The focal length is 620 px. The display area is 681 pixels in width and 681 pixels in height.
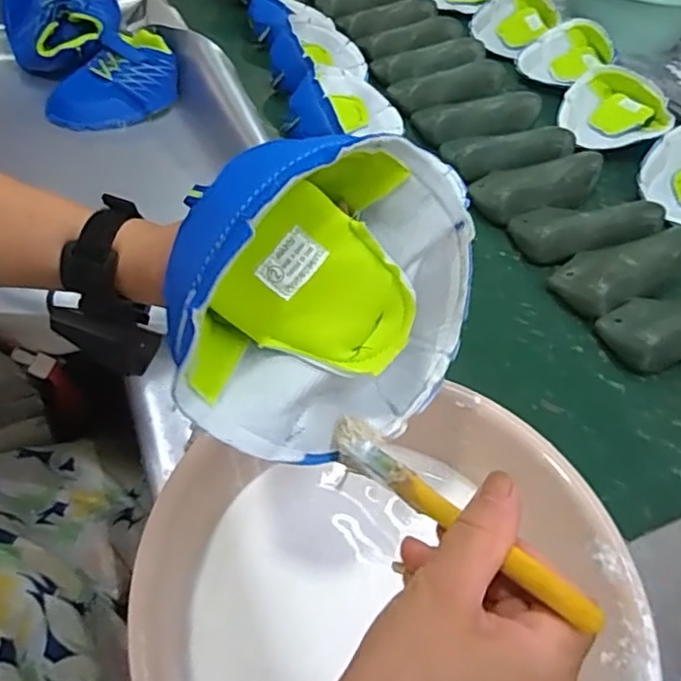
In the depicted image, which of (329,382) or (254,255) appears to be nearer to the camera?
(254,255)

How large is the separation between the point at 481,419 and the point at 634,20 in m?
1.127

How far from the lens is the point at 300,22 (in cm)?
103.4

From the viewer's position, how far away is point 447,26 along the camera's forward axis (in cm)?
112.5

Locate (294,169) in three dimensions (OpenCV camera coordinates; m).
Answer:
(-0.022, -0.082, 0.282)

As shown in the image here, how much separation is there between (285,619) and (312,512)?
7.7 centimetres

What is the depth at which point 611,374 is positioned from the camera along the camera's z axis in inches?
29.12

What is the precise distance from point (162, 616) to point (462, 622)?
0.744 ft

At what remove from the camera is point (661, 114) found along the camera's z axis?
3.400 ft

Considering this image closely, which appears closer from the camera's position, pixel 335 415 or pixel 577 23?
pixel 335 415

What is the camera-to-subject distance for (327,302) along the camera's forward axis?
327 millimetres

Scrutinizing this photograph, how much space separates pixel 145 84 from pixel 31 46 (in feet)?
0.700

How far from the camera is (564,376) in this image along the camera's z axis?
726mm

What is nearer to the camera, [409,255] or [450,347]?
[409,255]

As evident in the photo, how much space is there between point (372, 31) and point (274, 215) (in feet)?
3.312

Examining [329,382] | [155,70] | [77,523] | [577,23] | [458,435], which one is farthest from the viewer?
[577,23]

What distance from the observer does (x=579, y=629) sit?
0.838 ft

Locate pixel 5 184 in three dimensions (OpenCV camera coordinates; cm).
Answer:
(-20.6, -9.6, 35.9)

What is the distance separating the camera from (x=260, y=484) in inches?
19.30

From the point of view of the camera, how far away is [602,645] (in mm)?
425

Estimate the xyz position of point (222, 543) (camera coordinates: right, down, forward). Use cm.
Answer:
(-8.5, 14.1, 45.5)

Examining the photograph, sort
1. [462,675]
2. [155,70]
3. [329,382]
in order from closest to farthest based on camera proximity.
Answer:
[462,675] → [329,382] → [155,70]

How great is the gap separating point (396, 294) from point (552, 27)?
112.4cm
